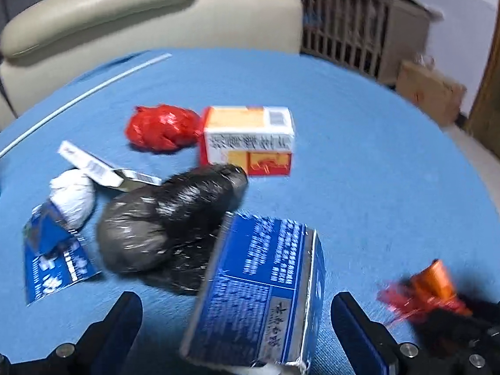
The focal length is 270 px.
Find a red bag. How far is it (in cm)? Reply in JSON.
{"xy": [163, 127], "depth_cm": 25.5}
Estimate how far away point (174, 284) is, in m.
0.173
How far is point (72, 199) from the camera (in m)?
0.198
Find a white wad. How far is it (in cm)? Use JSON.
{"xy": [73, 196], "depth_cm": 19.9}
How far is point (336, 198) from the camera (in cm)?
23.7
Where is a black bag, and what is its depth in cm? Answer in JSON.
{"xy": [165, 220], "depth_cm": 16.5}
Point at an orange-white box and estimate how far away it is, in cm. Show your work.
Location: (248, 141)
Opposite edges: (199, 140), (294, 142)
Span in the image = sqrt((294 - 199)^2 + (142 - 140)^2) = 95 px
Actual span ≈ 8.1 cm
Distance = focal length * actual span / span in the image = 270 * 8.1 / 95 = 23.0 cm
